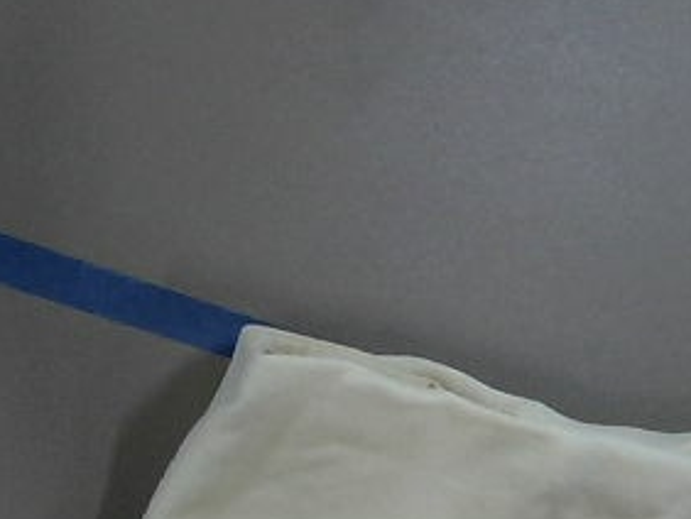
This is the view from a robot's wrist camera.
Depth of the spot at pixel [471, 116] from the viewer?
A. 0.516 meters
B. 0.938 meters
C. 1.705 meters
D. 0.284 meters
D
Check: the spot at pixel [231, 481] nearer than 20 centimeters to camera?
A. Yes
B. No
B
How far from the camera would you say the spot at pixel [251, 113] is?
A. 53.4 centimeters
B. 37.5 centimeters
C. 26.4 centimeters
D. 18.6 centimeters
C
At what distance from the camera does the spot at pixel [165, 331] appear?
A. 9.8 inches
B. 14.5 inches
A
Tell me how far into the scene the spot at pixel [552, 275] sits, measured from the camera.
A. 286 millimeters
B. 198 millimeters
A
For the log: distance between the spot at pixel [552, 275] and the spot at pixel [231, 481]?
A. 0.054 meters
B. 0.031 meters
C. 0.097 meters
C
